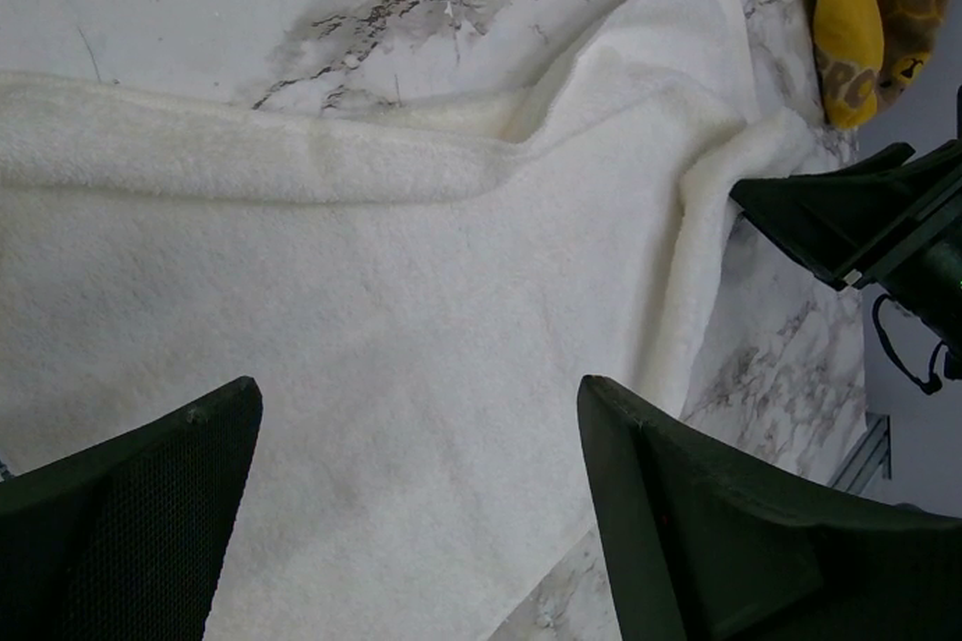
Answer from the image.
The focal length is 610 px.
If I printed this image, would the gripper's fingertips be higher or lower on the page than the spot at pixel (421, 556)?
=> higher
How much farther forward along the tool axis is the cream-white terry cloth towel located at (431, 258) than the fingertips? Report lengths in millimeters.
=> 105
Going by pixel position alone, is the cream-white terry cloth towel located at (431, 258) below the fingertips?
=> no
